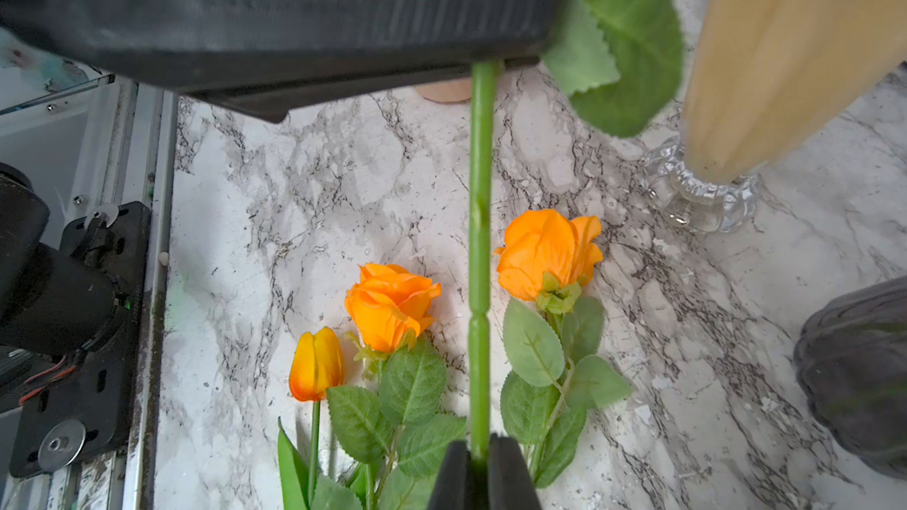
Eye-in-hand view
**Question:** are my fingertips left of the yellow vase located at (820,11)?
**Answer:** yes

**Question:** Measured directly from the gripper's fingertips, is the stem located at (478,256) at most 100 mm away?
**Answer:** yes

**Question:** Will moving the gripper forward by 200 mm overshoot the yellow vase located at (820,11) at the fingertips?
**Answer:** yes

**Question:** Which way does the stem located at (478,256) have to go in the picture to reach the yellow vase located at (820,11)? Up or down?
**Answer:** up

